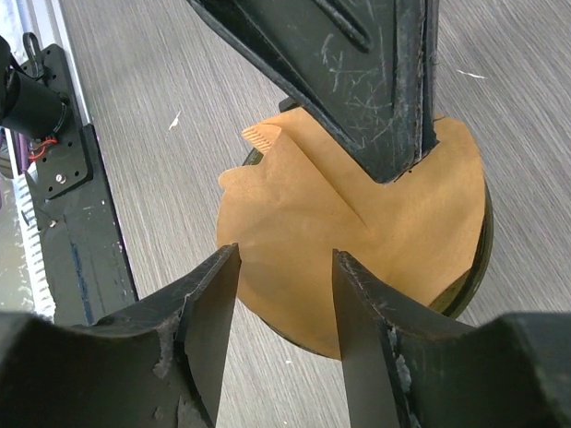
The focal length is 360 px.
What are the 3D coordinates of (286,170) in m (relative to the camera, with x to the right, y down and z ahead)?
(0.000, -0.018, 0.150)

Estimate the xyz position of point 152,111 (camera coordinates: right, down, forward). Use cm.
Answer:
(-14.8, -11.5, 40.2)

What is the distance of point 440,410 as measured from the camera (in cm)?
5.3

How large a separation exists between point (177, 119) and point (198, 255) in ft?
0.494

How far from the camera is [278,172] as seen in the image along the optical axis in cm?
15.0

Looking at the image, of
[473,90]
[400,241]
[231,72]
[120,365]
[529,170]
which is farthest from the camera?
[231,72]

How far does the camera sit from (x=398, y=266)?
14.1 cm

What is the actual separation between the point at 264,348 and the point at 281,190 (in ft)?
0.698

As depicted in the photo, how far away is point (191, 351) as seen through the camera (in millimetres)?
84

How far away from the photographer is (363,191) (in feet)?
0.490

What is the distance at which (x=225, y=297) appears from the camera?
0.126 meters

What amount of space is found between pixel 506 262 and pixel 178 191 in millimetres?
304

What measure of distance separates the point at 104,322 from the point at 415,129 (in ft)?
0.287

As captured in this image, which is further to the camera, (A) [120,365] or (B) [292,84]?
(B) [292,84]

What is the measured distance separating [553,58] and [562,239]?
14.7 cm

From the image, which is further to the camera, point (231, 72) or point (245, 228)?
point (231, 72)

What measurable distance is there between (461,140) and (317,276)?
0.075 meters

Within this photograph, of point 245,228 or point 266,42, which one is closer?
point 266,42

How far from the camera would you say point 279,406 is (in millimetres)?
306

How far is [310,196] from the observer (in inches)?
5.89

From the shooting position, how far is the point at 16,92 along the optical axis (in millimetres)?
375

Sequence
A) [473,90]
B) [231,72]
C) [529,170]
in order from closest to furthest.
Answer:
[529,170] < [473,90] < [231,72]

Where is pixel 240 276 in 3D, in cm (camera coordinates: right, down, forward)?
(-1.8, 2.5, 14.7)
